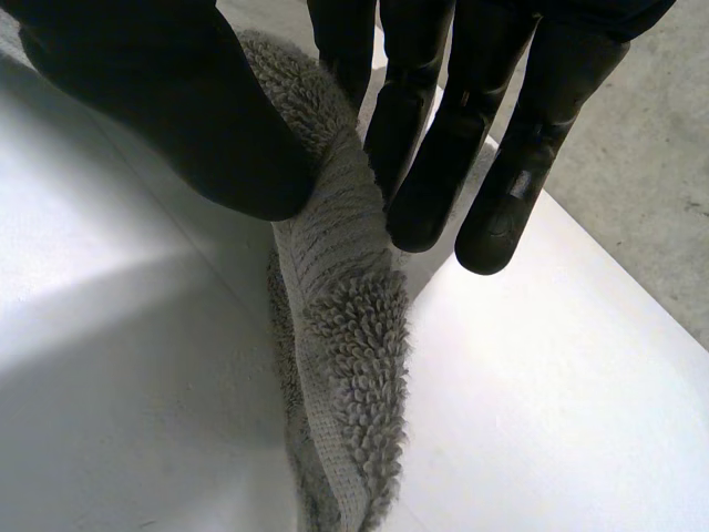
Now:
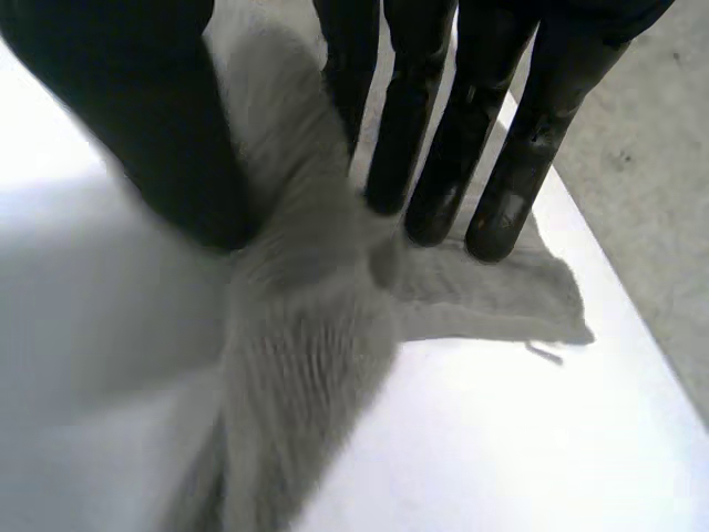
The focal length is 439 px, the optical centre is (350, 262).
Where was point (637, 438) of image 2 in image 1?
[634, 360]
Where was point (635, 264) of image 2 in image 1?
[588, 205]
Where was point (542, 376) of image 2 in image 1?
[532, 325]
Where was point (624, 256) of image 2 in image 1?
[576, 200]
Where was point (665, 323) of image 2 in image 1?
[629, 251]
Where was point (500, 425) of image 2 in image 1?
[506, 379]
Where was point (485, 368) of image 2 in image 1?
[478, 331]
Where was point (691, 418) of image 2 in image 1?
[678, 331]
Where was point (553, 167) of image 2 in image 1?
[490, 137]
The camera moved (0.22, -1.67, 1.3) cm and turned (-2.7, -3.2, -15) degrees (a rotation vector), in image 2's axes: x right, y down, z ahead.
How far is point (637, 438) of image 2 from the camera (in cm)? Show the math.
Match in image 1: (634, 360)
Lens distortion: small
With the camera's turn undone = (634, 360) rotated by (2.7, 3.2, 15) degrees = (632, 417)
Disparity in y = 417 - 438 = -21 px
Pixels from centre = 417 - 262 = 155 px
Depth = (focal length * move down - pixels from centre * move ahead) / disparity = (439 * (-1.67) - 155 * 1.3) / (-21) = (-733.13 - 201.5) / (-21) = -934.63 / (-21) = 44.5 cm
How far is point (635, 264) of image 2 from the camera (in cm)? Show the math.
Match in image 1: (588, 205)
Lens distortion: small
With the camera's turn undone = (588, 205) rotated by (2.7, 3.2, 15) degrees = (631, 251)
Disparity in y = 251 - 264 = -13 px
Pixels from centre = 251 - 262 = -11 px
Depth = (focal length * move down - pixels from centre * move ahead) / disparity = (439 * (-1.67) - (-11) * 1.3) / (-13) = (-733.13 - (-14.3)) / (-13) = -718.83 / (-13) = 55.3 cm
